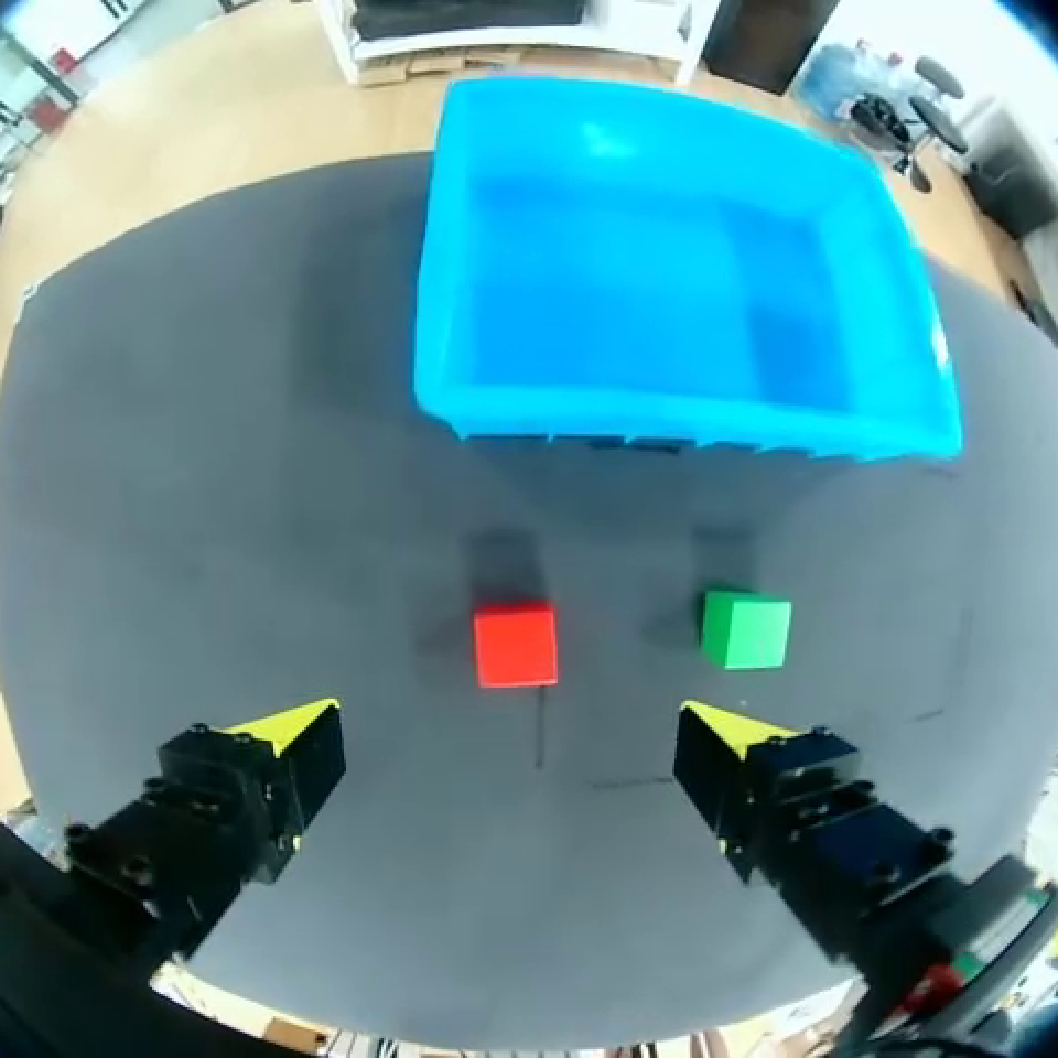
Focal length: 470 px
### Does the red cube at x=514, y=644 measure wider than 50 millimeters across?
No.

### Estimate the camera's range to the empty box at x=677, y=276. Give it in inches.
7.5

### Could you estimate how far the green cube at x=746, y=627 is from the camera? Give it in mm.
168

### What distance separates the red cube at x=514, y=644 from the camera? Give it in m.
0.172

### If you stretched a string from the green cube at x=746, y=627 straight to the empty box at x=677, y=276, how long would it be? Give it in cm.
16.7

